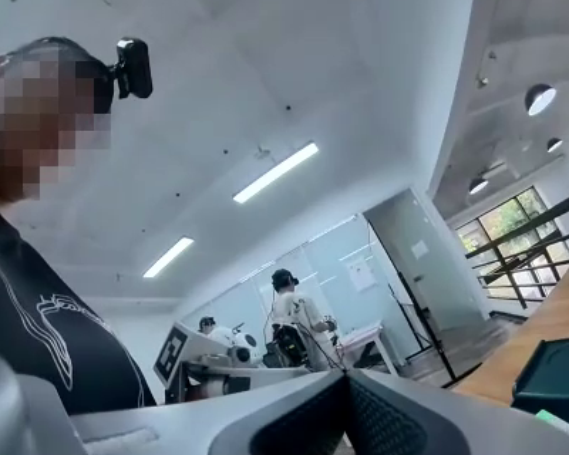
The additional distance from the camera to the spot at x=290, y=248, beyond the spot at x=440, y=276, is 1.2 meters.
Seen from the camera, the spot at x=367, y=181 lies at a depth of 3.4 meters.
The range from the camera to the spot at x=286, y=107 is 2.9 meters.
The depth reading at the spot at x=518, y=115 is 2.9 meters.
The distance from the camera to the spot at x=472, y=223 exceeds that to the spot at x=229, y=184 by 0.8 meters.
